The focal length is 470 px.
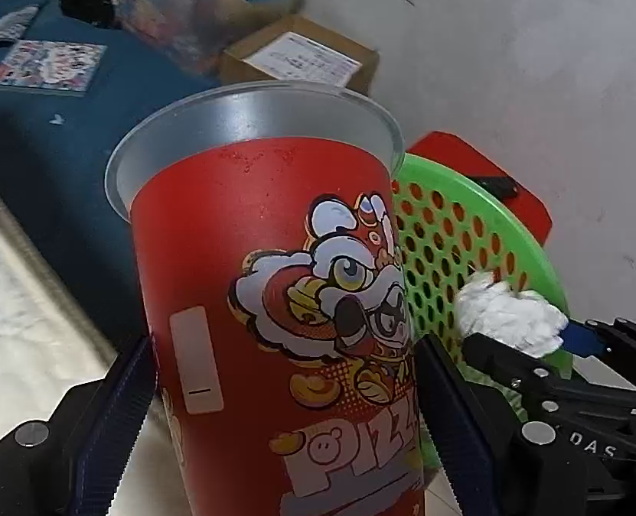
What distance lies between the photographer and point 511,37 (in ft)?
2.303

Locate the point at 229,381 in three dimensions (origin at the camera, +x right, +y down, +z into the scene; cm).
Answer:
(-1.8, 2.6, 9.6)

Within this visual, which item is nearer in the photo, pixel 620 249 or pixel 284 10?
pixel 620 249

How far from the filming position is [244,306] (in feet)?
0.319

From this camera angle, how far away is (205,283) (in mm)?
99

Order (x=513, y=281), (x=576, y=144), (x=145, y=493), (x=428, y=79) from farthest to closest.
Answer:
(x=428, y=79)
(x=576, y=144)
(x=513, y=281)
(x=145, y=493)

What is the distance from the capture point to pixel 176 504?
17.0cm

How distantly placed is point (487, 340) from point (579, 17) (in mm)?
675

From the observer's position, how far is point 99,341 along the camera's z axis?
209 millimetres

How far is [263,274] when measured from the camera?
0.098m

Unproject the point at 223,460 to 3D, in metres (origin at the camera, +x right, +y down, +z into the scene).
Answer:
(-0.020, 0.045, 0.096)

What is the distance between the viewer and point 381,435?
3.87 inches

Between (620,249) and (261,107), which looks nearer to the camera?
(261,107)

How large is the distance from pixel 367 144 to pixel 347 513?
0.088 m

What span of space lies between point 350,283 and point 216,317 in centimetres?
3.0

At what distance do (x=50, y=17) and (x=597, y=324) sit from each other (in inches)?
44.72

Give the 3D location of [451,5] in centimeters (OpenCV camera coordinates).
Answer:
(24.9, -44.4, 73.3)

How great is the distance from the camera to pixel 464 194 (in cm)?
41.3

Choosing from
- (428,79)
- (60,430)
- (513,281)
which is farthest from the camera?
(428,79)

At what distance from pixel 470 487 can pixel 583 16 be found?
31.11 inches

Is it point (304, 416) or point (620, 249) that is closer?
point (304, 416)

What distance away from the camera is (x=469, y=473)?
8.2 cm

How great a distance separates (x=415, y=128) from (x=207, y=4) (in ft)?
1.557
